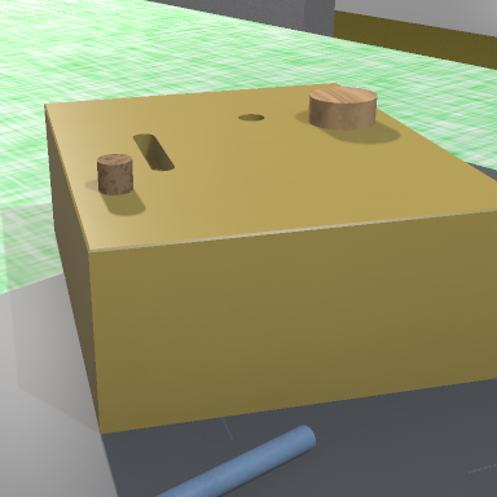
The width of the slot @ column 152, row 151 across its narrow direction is 7 mm.
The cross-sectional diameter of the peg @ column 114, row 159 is 9 mm.
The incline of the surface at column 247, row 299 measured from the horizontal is 90°.
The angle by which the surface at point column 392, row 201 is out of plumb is 90°.
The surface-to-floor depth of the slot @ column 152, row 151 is 7 mm.
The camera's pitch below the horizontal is 24°.
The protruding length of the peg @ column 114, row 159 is 8 mm.
